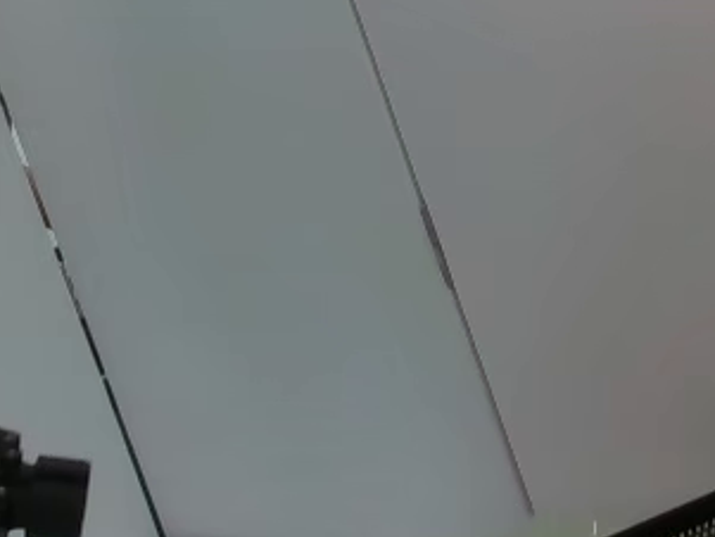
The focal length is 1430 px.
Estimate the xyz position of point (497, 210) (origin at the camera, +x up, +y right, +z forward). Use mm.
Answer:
(29, 70, 727)

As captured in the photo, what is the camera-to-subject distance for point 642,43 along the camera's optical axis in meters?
0.631

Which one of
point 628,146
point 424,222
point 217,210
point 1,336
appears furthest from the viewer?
point 1,336

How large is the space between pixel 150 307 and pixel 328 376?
177 millimetres

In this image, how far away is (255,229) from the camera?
34.45 inches

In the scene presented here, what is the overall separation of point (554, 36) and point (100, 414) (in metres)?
0.546

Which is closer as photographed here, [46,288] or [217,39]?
[217,39]

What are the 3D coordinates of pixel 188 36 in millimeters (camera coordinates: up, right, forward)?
(140, -101, 855)

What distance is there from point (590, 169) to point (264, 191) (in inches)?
9.58

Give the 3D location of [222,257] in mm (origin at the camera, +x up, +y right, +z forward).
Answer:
(7, -86, 913)

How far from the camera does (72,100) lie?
0.971 m

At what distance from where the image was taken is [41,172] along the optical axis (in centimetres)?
103.8

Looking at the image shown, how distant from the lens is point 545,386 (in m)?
0.750

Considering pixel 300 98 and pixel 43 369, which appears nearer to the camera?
pixel 300 98

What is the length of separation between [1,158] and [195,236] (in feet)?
0.665

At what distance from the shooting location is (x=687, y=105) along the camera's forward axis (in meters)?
0.626

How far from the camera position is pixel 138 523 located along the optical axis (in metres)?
1.090

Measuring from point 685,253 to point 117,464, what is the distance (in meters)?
0.557

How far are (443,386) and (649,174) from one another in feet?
0.669

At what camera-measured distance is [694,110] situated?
62.5cm

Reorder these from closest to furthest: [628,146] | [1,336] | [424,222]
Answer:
1. [628,146]
2. [424,222]
3. [1,336]

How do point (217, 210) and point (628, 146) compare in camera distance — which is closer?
point (628, 146)

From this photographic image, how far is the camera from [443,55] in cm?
71.4
